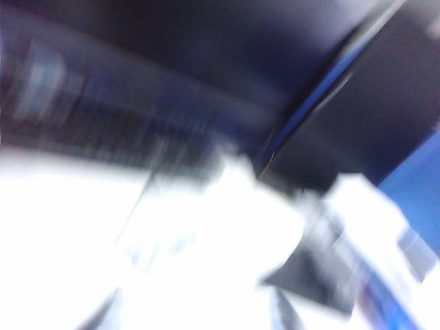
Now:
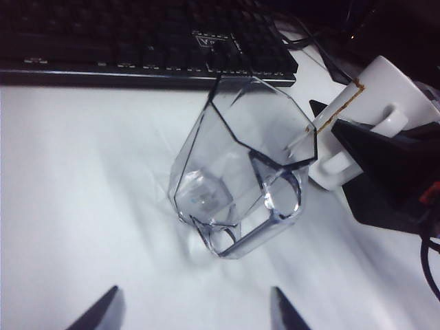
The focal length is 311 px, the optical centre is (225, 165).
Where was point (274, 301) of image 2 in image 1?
on the gripper
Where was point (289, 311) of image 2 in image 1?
on the gripper
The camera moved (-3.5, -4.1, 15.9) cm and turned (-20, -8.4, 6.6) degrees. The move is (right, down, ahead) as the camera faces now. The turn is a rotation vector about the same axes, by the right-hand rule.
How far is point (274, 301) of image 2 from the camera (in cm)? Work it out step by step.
In image 1: it moves with the camera, so can't triangulate
Depth ≈ 9.3 cm
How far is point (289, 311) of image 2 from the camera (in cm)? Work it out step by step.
In image 1: it moves with the camera, so can't triangulate
Depth ≈ 8.3 cm
